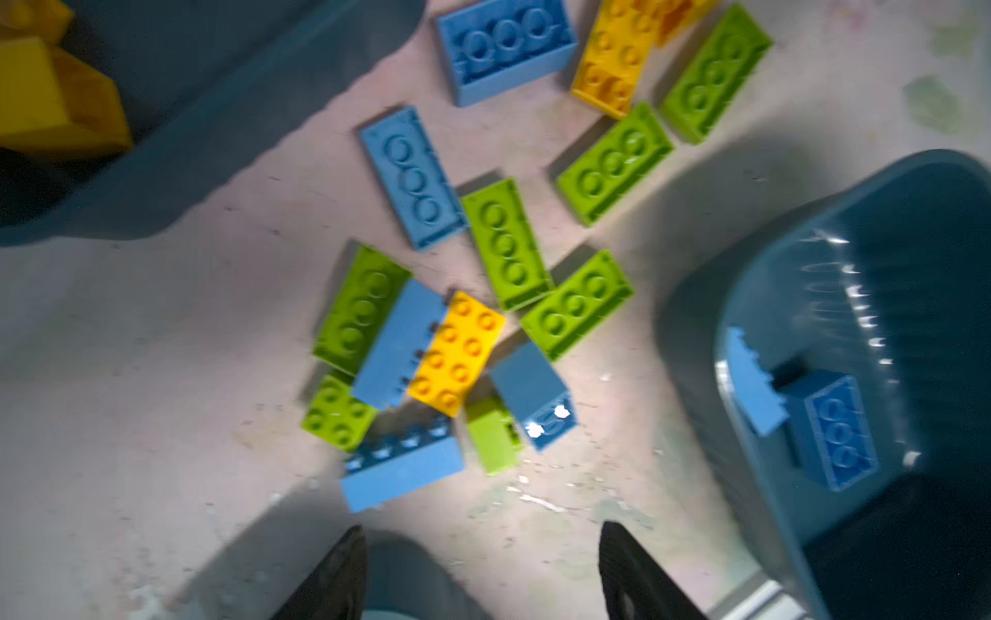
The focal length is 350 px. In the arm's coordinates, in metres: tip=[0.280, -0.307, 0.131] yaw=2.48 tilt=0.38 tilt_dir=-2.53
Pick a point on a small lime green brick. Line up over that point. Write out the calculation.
Small lime green brick: at (497, 442)
Spot straight below the gripper: (457, 409)
Error right in the image ≈ 0.020 m
Error up in the image ≈ -0.013 m
Image right, in the arm's axes = (cos(yaw), sin(yaw)) = (cos(2.48), sin(2.48)) = (-0.789, 0.614)
Image up, in the arm's axes = (-sin(yaw), cos(yaw)) = (-0.614, -0.789)
Move = error right × image right + error up × image up = 0.020 × (-0.789, 0.614) + (-0.013) × (-0.614, -0.789) = (-0.008, 0.023) m
Target = tip + move = (0.280, -0.307) + (-0.008, 0.023) = (0.272, -0.284) m
Length of the move = √((-0.008)² + 0.023²) = 0.024 m
Lined up already (within 0.02 m)? 0.024 ≥ 0.02, so no
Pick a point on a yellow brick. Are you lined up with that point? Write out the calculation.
Yellow brick: at (456, 358)
Spot straight below the gripper: (457, 409)
Error right in the image ≈ 0.000 m
Error up in the image ≈ 0.028 m
Image right, in the arm's axes = (cos(yaw), sin(yaw)) = (cos(2.48), sin(2.48)) = (-0.789, 0.614)
Image up, in the arm's axes = (-sin(yaw), cos(yaw)) = (-0.614, -0.789)
Move = error right × image right + error up × image up = 0.000 × (-0.789, 0.614) + 0.028 × (-0.614, -0.789) = (-0.017, -0.022) m
Target = tip + move = (0.280, -0.307) + (-0.017, -0.022) = (0.263, -0.329) m
Length of the move = √((-0.017)² + (-0.022)²) = 0.028 m
Lined up (within 0.02 m)? 0.028 ≥ 0.02, so no
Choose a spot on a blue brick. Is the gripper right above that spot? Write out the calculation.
Blue brick: at (507, 42)
Spot straight below the gripper: (457, 409)
Error right in the image ≈ 0.027 m
Error up in the image ≈ 0.182 m
Image right, in the arm's axes = (cos(yaw), sin(yaw)) = (cos(2.48), sin(2.48)) = (-0.789, 0.614)
Image up, in the arm's axes = (-sin(yaw), cos(yaw)) = (-0.614, -0.789)
Move = error right × image right + error up × image up = 0.027 × (-0.789, 0.614) + 0.182 × (-0.614, -0.789) = (-0.133, -0.127) m
Target = tip + move = (0.280, -0.307) + (-0.133, -0.127) = (0.147, -0.434) m
Length of the move = √((-0.133)² + (-0.127)²) = 0.184 m
Lined up (within 0.02 m)? 0.184 ≥ 0.02, so no
